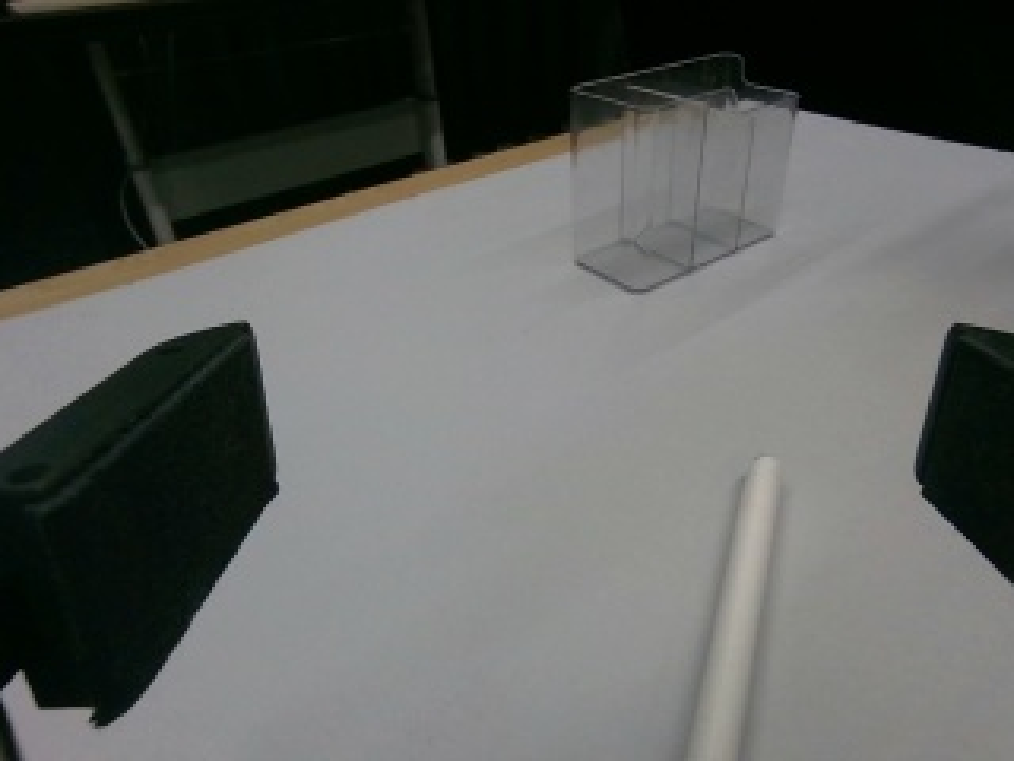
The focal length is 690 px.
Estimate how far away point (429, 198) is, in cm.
52.6
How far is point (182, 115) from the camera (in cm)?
179.4
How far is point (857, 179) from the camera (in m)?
0.53
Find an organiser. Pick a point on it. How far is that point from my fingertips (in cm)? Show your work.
Where the fingertips would meet: pixel (607, 420), depth ≈ 11.2 cm
Organiser: pixel (682, 131), depth ≈ 34.7 cm
Ahead = object depth - fingertip depth = 34.7 - 11.2 = 23.5 cm
Right of the fingertips ≈ 6.1 cm
Down from the fingertips ≈ -13.2 cm
Total distance = sqrt(ahead^2 + right^2 + down^2) = sqrt(23.5^2 + 6.1^2 + (-13.2)^2) = 27.6 cm
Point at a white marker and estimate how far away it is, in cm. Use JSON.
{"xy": [730, 667], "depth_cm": 18.7}
